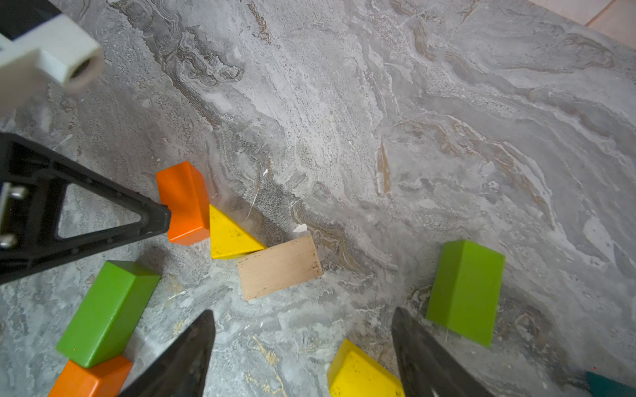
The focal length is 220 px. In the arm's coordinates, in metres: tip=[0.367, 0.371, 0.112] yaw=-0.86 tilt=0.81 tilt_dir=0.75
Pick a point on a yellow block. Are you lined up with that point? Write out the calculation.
Yellow block: pixel (361, 374)
Where the gripper would land if lowered vertically: (311, 303)
Offset right in the image ≈ 0.033 m
Offset up in the image ≈ -0.037 m
Image right, in the arm's axes = (cos(yaw), sin(yaw)) = (cos(-0.86), sin(-0.86)) = (0.652, -0.758)
Image up, in the arm's axes = (-sin(yaw), cos(yaw)) = (0.758, 0.652)
Move = offset right × image right + offset up × image up = 0.033 × (0.652, -0.758) + (-0.037) × (0.758, 0.652) = (-0.007, -0.049) m
Target = tip + move = (0.367, 0.371) + (-0.007, -0.049) = (0.360, 0.322) m
Distance to move = √((-0.007)² + (-0.049)²) = 0.049 m
Lined up (within 0.02 m)? 0.049 ≥ 0.02, so no
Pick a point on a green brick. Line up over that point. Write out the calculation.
Green brick: pixel (464, 291)
Where the gripper would land if lowered vertically: (311, 303)
Offset right in the image ≈ 0.107 m
Offset up in the image ≈ 0.011 m
Image right, in the arm's axes = (cos(yaw), sin(yaw)) = (cos(-0.86), sin(-0.86)) = (0.652, -0.758)
Image up, in the arm's axes = (-sin(yaw), cos(yaw)) = (0.758, 0.652)
Move = offset right × image right + offset up × image up = 0.107 × (0.652, -0.758) + 0.011 × (0.758, 0.652) = (0.078, -0.074) m
Target = tip + move = (0.367, 0.371) + (0.078, -0.074) = (0.445, 0.297) m
Distance to move = √(0.078² + (-0.074)²) = 0.108 m
Lined up before moving (within 0.02 m)? 0.108 ≥ 0.02, so no
